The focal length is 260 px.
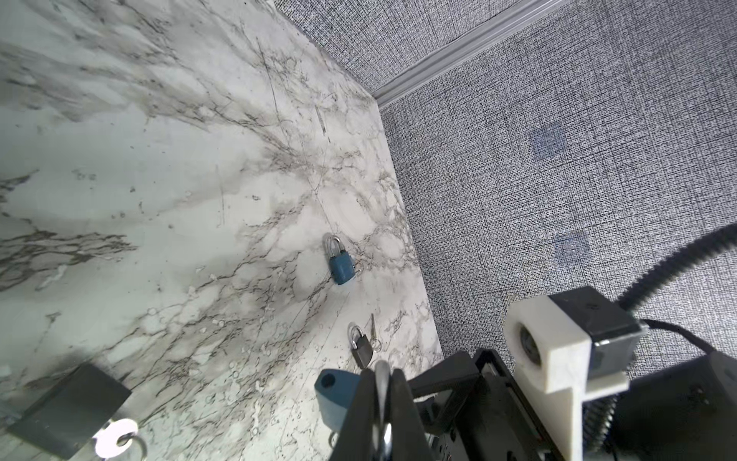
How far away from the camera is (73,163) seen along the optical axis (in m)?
0.16

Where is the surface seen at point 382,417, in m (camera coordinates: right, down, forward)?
(0.001, 0.050, 0.075)

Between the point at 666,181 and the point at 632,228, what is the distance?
0.10 meters

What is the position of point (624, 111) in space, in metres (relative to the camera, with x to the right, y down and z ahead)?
(0.503, -0.241, 0.530)

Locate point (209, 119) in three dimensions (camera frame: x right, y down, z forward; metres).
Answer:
(-0.163, -0.104, 0.246)

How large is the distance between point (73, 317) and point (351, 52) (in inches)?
23.87

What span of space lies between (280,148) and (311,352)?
0.759ft

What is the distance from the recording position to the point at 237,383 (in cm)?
20.9

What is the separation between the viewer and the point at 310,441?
10.02 inches

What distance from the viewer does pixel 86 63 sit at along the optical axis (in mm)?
176

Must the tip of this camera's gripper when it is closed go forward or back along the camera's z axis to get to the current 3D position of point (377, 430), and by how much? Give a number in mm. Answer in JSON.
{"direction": "back", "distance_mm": 22}

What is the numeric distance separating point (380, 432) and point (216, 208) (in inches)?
8.96

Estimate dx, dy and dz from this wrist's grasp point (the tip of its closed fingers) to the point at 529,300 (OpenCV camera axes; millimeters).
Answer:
(77, -20, 38)

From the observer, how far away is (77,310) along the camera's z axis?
0.477 feet

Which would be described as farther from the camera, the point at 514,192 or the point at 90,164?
the point at 514,192

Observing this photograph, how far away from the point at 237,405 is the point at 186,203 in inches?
6.17

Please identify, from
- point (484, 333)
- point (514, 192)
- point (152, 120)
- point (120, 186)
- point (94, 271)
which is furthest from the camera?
point (484, 333)

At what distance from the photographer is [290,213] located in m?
0.31

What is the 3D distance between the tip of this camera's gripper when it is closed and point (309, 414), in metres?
0.22

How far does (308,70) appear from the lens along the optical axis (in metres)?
0.43

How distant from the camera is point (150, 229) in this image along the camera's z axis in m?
0.18

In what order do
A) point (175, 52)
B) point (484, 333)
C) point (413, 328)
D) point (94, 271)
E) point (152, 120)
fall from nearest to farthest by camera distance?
1. point (94, 271)
2. point (152, 120)
3. point (175, 52)
4. point (413, 328)
5. point (484, 333)

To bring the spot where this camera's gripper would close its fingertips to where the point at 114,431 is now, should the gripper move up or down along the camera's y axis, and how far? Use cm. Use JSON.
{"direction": "down", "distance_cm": 5.2}

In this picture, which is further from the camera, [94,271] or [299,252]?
[299,252]

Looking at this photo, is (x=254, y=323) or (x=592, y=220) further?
(x=592, y=220)

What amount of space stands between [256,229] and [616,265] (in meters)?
0.70

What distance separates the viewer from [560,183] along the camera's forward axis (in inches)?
22.99
